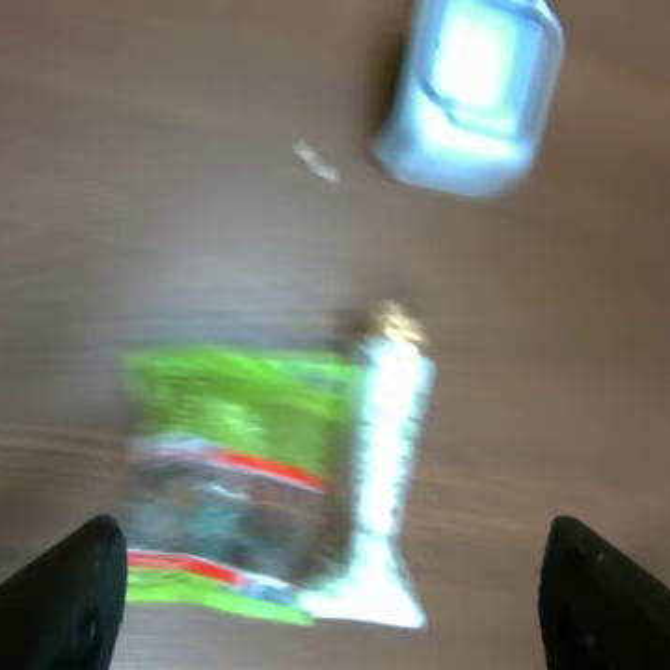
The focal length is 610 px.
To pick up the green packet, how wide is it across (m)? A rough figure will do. 0.13 metres
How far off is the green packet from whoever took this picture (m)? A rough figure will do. 0.38 metres
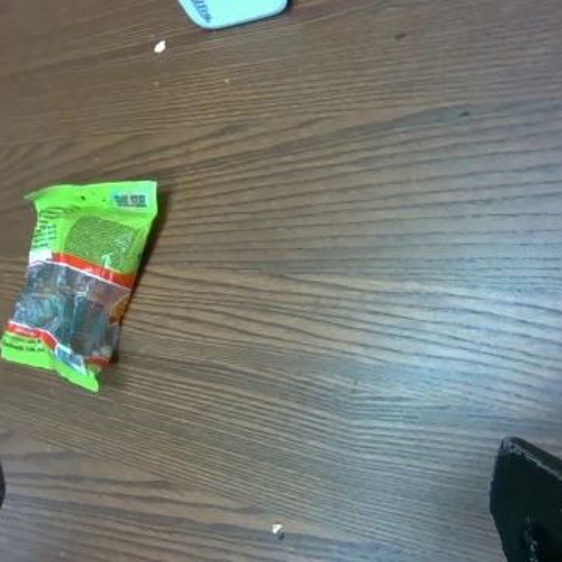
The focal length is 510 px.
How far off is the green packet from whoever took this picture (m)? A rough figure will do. 0.43 metres
